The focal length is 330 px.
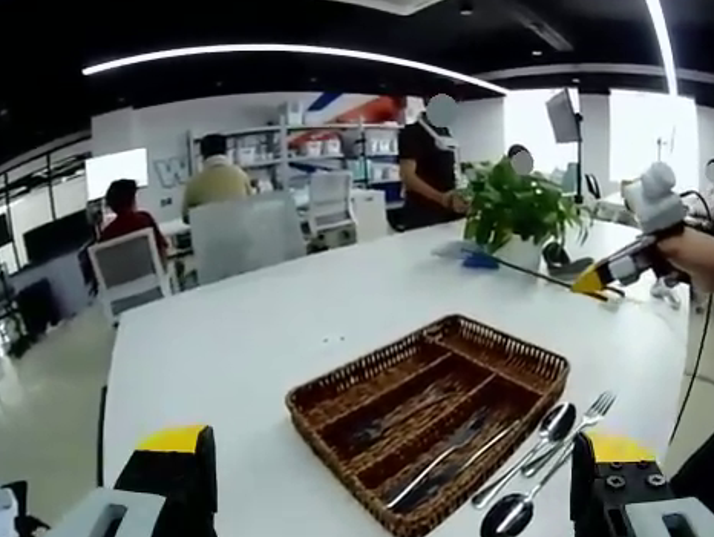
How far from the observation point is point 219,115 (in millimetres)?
4296

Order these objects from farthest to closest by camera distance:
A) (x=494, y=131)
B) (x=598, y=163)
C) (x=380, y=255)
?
(x=494, y=131) → (x=598, y=163) → (x=380, y=255)

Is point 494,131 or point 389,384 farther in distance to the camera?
point 494,131

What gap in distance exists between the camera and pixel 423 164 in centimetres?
169.1

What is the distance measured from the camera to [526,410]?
366 mm

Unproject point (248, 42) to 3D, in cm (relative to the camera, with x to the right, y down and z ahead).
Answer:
(-135.8, -262.2, 295.5)

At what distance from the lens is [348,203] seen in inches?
122.07

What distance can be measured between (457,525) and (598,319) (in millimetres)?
571

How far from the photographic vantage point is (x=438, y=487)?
0.29m

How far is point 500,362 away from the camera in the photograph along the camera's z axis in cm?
48.9

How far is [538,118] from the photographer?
438.7 centimetres

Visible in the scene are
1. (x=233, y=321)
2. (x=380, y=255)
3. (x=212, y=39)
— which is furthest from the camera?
(x=212, y=39)

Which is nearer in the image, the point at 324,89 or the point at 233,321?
the point at 233,321

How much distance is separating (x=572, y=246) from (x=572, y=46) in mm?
4100

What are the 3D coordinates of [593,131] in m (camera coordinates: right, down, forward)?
(3.689, -2.260, 3.784)

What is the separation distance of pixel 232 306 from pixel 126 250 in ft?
4.00

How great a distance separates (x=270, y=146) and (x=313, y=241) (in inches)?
98.39

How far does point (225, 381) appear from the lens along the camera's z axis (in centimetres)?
50.6

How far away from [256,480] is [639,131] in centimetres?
562.1

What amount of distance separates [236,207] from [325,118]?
14.503 feet

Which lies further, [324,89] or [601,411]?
[324,89]

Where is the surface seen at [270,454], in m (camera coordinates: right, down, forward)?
(-0.120, 0.239, 0.360)

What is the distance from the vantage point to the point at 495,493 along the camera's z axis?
0.27 m
